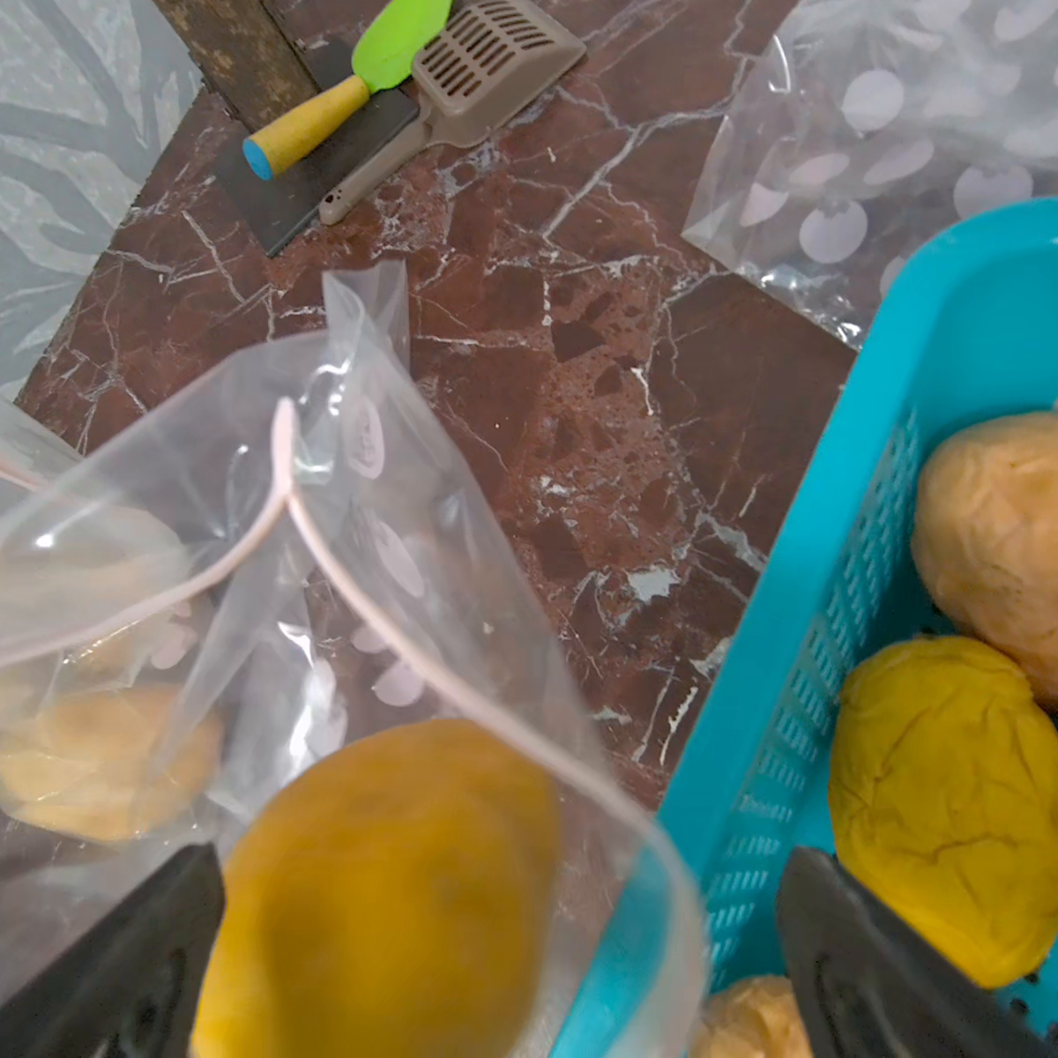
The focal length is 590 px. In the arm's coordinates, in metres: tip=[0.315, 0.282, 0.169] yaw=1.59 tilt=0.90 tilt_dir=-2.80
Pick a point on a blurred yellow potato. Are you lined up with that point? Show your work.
Blurred yellow potato: pixel (392, 897)
Going straight down, the gripper lands at: (647, 824)
Offset right in the picture ≈ -0.019 m
Offset up in the picture ≈ -0.005 m
Picture right, in the arm's axes = (cos(yaw), sin(yaw)) = (cos(1.59), sin(1.59)) = (-0.019, 1.000)
Picture up, in the arm's axes = (-sin(yaw), cos(yaw)) = (-1.000, -0.019)
Move = offset right × picture right + offset up × picture up = -0.019 × (-0.019, 1.000) + (-0.005) × (-1.000, -0.019) = (0.005, -0.019) m
Goal = tip + move = (0.315, 0.282) + (0.005, -0.019) = (0.320, 0.263) m
Length of the move = √(0.005² + (-0.019)²) = 0.01965 m
Lined up (within 0.02 m)? 0.01965 < 0.02, so yes
